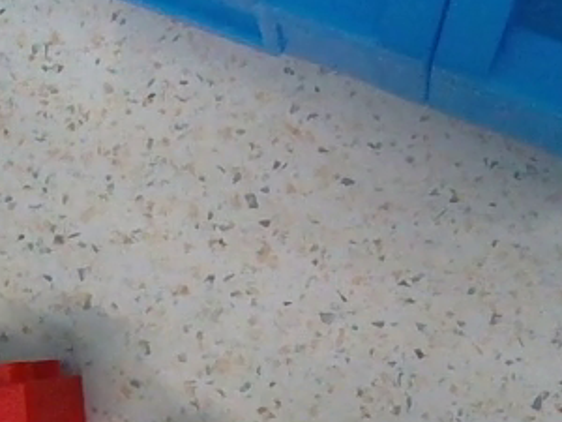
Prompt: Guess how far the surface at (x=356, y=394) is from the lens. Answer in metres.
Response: ~0.201 m

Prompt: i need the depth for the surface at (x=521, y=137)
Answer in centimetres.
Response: ~17.2 cm

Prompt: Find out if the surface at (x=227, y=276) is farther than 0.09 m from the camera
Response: yes

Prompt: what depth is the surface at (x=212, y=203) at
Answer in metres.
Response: ~0.217 m

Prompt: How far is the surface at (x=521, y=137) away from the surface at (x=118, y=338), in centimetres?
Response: ~12.5 cm

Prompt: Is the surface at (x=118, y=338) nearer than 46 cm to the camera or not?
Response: yes

